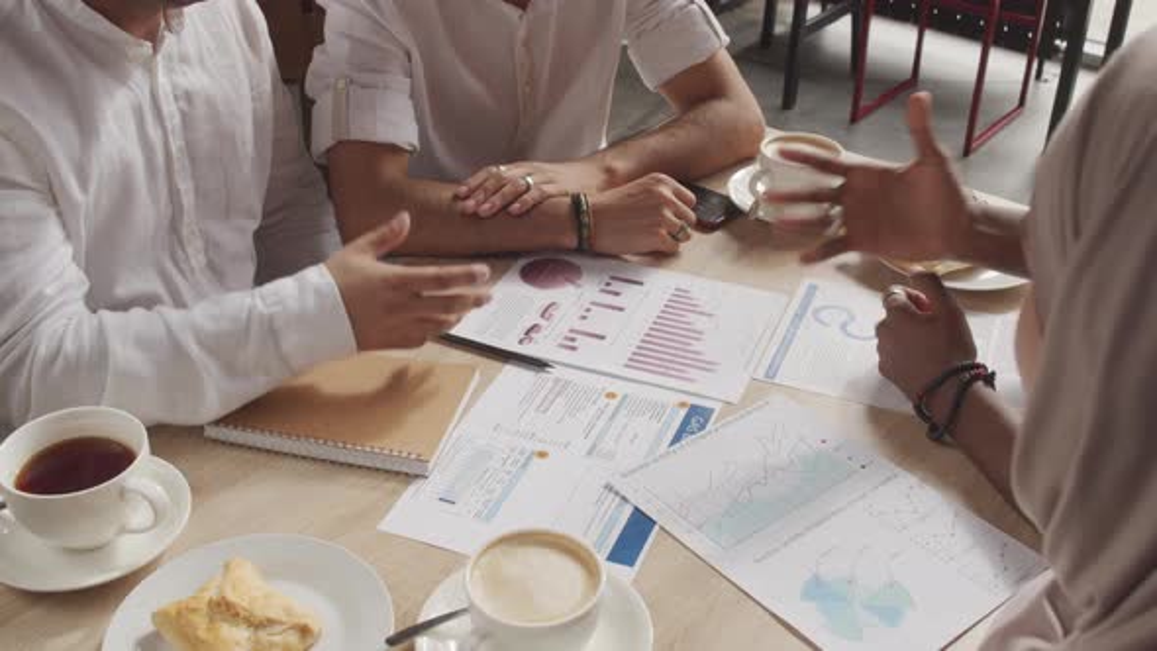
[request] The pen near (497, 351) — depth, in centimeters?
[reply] 136.2 cm
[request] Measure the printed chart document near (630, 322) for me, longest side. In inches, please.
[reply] 10.5 in
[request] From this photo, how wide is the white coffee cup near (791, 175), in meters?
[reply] 0.099 m
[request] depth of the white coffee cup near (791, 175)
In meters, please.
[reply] 1.536 m
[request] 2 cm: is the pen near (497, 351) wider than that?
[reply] no
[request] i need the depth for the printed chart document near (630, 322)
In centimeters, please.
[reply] 140.9 cm
